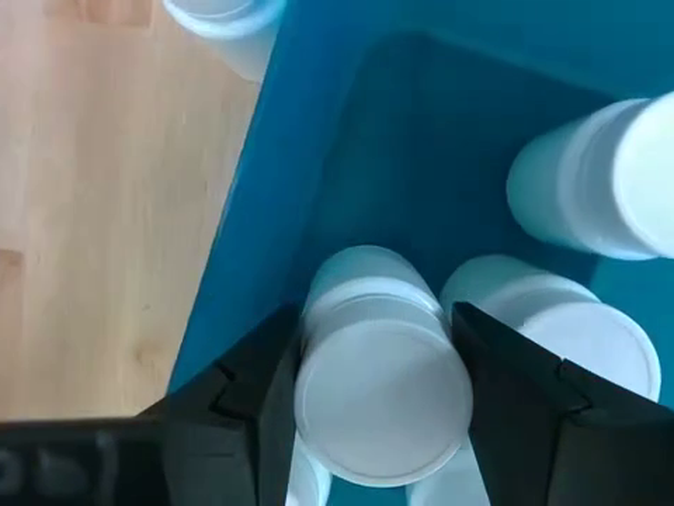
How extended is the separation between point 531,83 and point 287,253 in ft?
0.35

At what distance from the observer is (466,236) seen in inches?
6.62

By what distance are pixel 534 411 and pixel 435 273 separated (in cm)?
10.5

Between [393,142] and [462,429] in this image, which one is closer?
[462,429]

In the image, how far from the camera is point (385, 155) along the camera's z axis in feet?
0.55

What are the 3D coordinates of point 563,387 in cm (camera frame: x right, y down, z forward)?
(3.3, 1.9, 6.5)

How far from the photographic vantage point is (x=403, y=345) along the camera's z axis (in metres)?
0.09

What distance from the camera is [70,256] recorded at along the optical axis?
18.5 cm

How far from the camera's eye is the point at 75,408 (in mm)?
191

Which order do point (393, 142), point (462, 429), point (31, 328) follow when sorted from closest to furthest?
point (462, 429)
point (393, 142)
point (31, 328)

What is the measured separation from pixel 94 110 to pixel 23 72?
0.03 metres

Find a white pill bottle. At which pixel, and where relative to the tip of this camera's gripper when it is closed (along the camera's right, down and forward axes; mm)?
[382, 377], offset (-3, 7, -19)

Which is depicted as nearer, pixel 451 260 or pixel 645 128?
pixel 645 128

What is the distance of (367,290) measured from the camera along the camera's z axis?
104 millimetres

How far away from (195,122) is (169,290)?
0.07 meters

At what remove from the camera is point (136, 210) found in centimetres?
18.0

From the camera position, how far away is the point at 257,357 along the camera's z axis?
7.7 cm

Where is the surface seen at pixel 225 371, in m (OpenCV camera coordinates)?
(-0.017, 0.018, 0.071)
